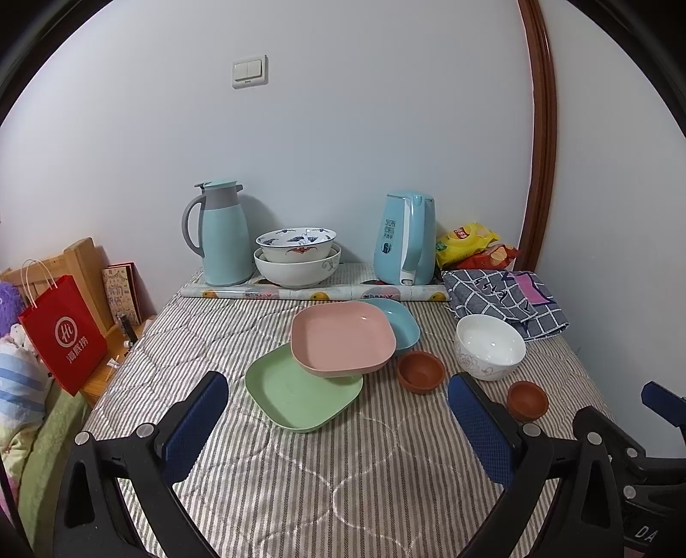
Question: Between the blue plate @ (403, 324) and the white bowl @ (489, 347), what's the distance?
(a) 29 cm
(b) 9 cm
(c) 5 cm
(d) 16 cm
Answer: (d) 16 cm

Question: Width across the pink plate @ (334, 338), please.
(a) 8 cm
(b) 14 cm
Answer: (b) 14 cm

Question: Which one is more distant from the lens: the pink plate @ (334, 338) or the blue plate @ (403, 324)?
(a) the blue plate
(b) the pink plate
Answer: (a) the blue plate

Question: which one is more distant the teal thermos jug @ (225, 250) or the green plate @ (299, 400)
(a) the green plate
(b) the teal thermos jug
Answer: (b) the teal thermos jug

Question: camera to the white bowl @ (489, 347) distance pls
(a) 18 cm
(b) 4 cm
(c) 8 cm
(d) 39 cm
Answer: (d) 39 cm

